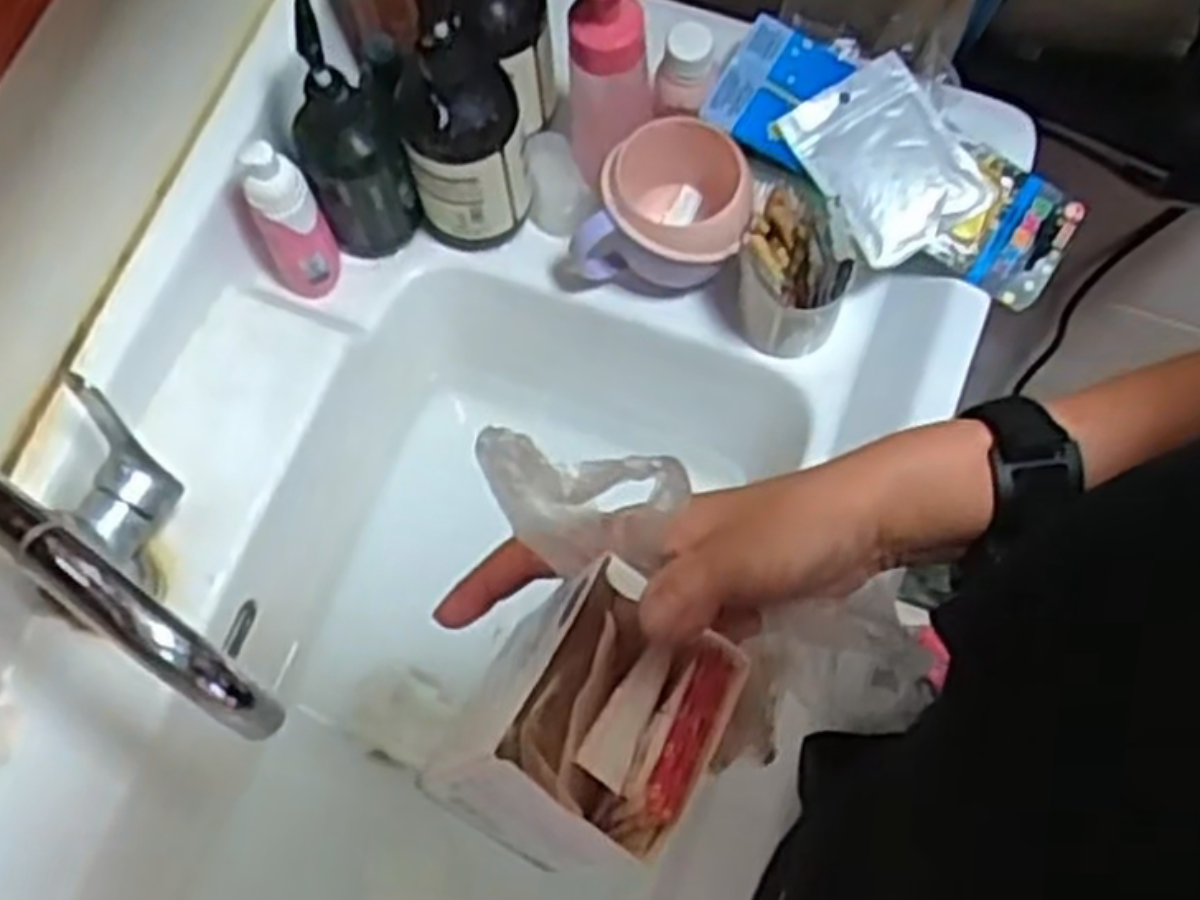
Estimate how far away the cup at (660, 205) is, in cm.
77.0
